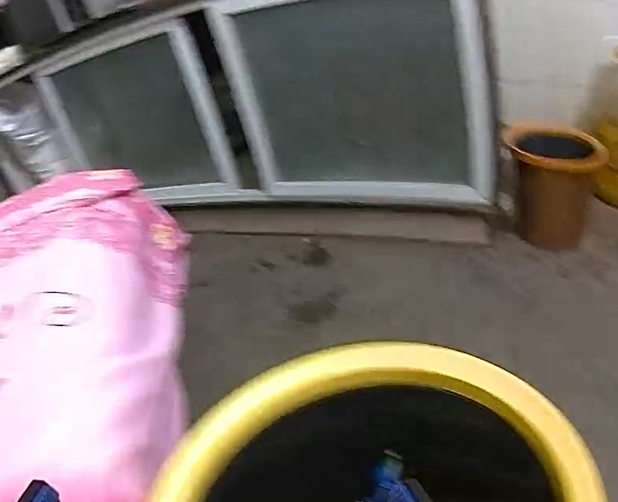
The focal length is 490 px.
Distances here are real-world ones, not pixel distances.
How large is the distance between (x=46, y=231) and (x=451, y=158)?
91.7 cm

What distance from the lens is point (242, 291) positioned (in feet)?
4.183

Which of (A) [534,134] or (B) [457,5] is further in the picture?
(A) [534,134]

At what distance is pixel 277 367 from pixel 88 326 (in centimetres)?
68.5

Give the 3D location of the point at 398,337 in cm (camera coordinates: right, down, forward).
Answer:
(19.6, 18.0, 103.2)

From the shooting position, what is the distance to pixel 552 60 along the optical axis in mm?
1378

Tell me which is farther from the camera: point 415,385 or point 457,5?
point 457,5

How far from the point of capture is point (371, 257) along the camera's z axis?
129.4 cm

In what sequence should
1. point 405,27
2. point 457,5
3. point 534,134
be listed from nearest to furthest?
1. point 457,5
2. point 405,27
3. point 534,134

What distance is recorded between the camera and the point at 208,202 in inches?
58.22

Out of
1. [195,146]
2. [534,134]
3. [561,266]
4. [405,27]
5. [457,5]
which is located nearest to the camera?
[457,5]

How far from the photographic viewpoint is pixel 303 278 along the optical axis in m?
1.274

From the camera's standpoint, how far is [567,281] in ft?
3.569

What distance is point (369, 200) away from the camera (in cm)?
126.9

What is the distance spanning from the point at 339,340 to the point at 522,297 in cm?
45.1

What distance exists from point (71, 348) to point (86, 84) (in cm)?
130.9

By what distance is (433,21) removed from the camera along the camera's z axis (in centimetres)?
95.5

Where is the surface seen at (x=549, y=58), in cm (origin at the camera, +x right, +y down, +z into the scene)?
(79.7, -65.8, 137.6)

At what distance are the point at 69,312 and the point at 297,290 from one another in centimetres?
86.7

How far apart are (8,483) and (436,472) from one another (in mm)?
307

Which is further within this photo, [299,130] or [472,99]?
[299,130]

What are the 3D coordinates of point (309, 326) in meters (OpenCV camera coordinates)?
(0.002, 0.172, 1.112)

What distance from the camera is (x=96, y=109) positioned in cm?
144.1
